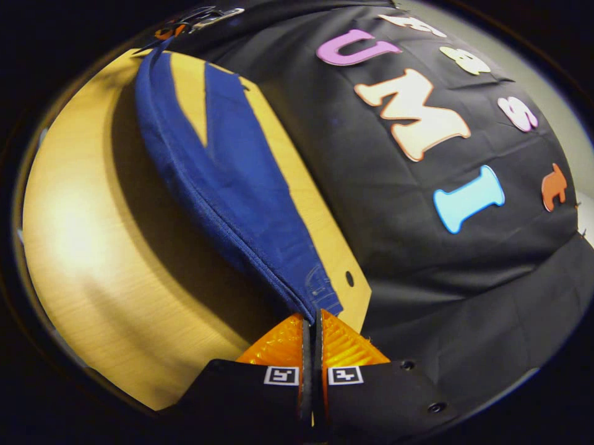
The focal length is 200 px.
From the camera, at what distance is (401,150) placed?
53.1 centimetres

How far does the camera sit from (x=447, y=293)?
593 millimetres

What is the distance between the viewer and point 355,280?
61.8cm

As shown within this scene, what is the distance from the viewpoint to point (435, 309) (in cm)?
60.5

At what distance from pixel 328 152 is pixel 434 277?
2.180 ft

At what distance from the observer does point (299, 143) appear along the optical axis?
0.714m

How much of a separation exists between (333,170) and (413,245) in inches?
16.02

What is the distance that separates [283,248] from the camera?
368mm

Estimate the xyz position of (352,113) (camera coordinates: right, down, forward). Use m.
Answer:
(0.185, -0.434, 0.572)

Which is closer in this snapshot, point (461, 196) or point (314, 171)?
point (461, 196)

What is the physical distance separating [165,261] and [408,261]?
28.09 inches

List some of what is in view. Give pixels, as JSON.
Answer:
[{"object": "bench", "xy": [96, 266]}, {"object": "jeans", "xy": [239, 192]}]

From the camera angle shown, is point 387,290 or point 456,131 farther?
point 387,290

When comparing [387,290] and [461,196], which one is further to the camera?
[387,290]

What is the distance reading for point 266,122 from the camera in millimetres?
604

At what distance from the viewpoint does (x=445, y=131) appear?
0.454 metres

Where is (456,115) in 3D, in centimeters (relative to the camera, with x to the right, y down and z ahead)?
(54.0, -43.3, 41.7)

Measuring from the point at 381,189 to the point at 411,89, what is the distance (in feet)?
1.484
